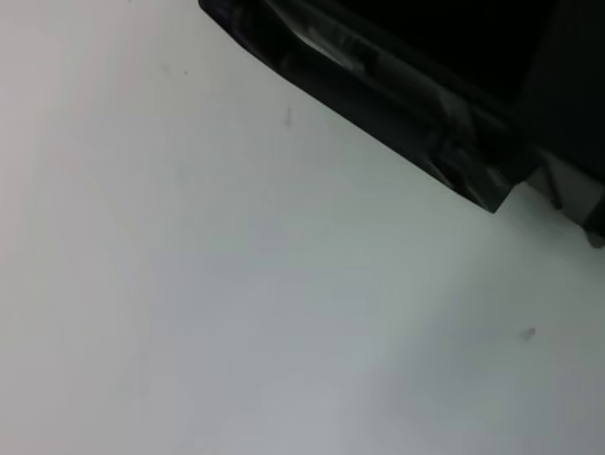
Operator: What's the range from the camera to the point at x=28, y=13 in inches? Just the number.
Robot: 16.6
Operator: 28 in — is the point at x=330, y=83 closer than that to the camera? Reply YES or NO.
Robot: YES
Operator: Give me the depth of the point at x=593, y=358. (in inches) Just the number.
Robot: 12.2
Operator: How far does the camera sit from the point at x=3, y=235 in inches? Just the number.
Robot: 15.7
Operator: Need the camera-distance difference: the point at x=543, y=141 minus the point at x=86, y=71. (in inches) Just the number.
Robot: -7.5
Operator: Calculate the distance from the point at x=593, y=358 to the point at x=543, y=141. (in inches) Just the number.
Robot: 4.8
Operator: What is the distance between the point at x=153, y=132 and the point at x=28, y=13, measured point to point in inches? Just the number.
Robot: 3.5
